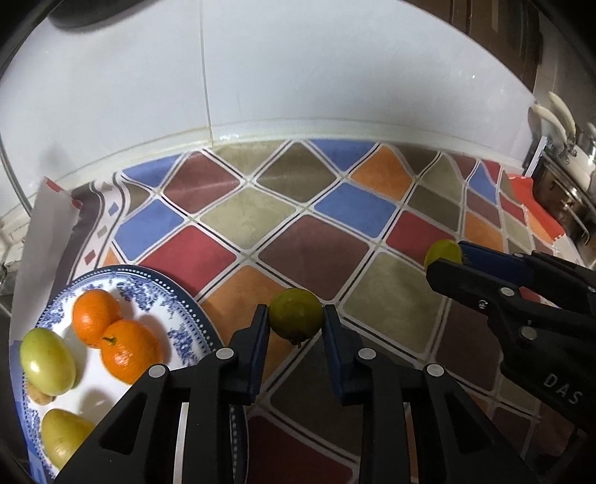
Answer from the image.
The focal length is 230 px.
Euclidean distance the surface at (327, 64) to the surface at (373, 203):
16.7 centimeters.
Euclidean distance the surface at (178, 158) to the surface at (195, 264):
12.4 centimeters.
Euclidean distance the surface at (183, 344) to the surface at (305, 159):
21.3 centimeters.
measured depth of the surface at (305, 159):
23.8 centimeters.
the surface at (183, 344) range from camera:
11.8 centimeters.
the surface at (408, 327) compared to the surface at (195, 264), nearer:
The surface at (408, 327).
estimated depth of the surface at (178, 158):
20.6 centimeters.
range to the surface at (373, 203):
23.0 centimeters.
